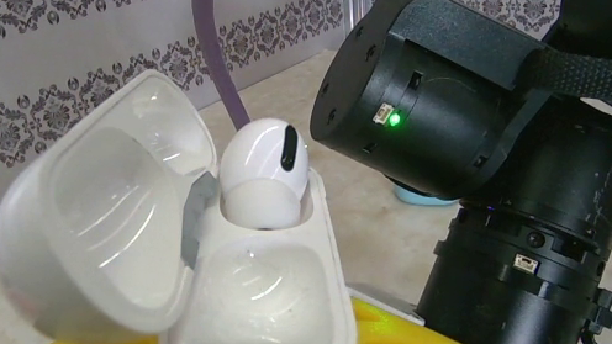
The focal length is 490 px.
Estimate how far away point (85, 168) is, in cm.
6.1
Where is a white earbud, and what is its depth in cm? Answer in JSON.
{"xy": [263, 175], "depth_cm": 7.7}
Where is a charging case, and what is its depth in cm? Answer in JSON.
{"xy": [117, 249], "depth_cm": 5.8}
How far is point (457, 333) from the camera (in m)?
0.179
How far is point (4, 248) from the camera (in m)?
0.049
